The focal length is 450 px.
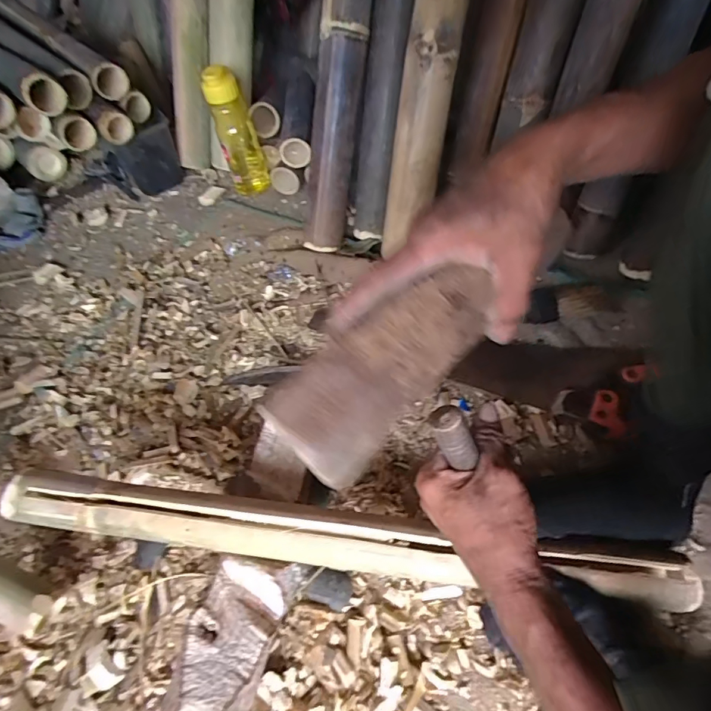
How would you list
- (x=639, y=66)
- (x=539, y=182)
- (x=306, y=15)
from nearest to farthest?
(x=539, y=182) < (x=639, y=66) < (x=306, y=15)

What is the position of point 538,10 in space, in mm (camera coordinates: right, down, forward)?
(235, -444, 581)

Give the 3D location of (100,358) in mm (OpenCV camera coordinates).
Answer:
(-372, 5, 660)

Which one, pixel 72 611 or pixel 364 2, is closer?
pixel 72 611

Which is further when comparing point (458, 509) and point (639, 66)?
point (639, 66)

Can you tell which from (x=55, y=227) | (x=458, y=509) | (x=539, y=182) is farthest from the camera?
(x=55, y=227)

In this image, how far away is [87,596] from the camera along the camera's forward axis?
0.475 meters

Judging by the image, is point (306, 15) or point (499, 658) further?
point (306, 15)

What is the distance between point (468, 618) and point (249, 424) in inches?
13.38

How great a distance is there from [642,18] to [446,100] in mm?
241

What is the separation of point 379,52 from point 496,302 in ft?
1.662

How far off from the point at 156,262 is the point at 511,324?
67.2cm

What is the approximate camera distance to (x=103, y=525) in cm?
42.7

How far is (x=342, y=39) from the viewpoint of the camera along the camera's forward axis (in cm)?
61.0

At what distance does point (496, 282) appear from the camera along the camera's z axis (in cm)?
28.7

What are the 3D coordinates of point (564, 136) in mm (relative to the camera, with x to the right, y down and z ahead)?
(133, -139, 286)

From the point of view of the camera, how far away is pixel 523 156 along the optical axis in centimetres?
28.1

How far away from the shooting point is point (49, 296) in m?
0.743

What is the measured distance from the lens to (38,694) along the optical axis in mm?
429

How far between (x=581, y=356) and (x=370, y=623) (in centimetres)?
43.2

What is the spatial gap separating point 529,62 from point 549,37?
3.4cm

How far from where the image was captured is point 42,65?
700 millimetres

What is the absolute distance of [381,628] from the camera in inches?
17.57
